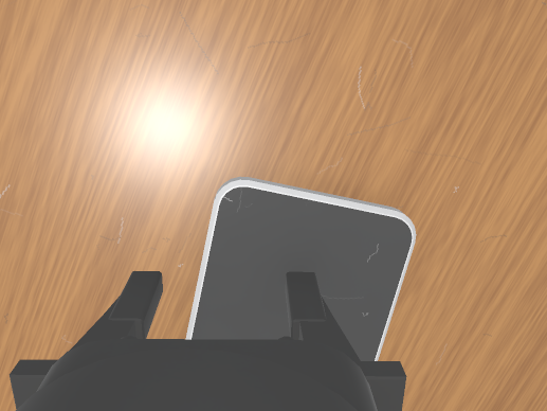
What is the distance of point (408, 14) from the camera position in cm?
15.1

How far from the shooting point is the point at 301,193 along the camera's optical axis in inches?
6.18

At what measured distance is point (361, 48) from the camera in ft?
0.502

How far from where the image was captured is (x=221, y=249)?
15.9 centimetres

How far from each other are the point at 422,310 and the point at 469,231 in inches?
1.35

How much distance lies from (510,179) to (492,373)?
78 mm

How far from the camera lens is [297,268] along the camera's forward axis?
163 mm

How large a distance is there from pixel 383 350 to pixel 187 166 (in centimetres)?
10.2

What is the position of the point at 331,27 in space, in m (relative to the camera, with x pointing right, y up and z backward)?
(0.019, 0.057, -0.150)

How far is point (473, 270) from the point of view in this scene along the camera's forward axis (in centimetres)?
17.7

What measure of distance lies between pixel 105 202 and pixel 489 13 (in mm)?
141

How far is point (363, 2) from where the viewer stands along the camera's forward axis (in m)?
0.149

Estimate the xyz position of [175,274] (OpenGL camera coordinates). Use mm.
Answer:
(-36, -25, -169)

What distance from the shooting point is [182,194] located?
0.530 feet
